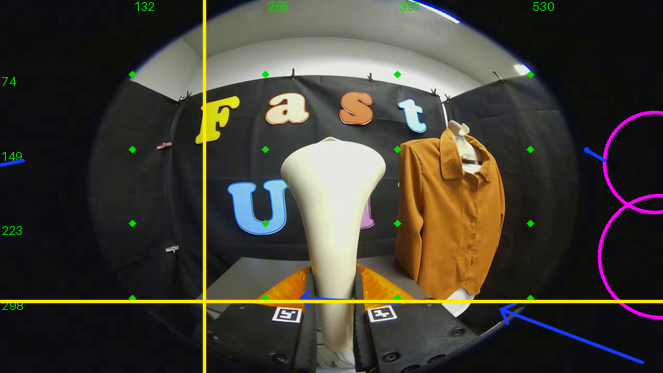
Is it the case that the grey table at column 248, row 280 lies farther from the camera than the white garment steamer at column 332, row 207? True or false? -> true
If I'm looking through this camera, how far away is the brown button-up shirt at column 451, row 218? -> around 38.5 cm
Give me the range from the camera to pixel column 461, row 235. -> around 38.6 cm
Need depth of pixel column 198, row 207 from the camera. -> around 75.4 cm
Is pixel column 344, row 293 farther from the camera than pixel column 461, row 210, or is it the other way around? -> pixel column 461, row 210
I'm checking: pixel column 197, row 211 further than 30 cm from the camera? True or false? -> true
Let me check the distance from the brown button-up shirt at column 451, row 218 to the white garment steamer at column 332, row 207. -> around 42.4 cm
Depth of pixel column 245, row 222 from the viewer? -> around 83.8 cm
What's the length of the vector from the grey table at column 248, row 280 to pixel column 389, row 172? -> around 95.8 cm
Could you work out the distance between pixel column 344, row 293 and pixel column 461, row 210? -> around 45.3 cm
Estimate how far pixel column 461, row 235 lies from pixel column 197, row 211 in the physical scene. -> around 124.5 cm
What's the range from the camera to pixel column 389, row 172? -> around 100.3 cm
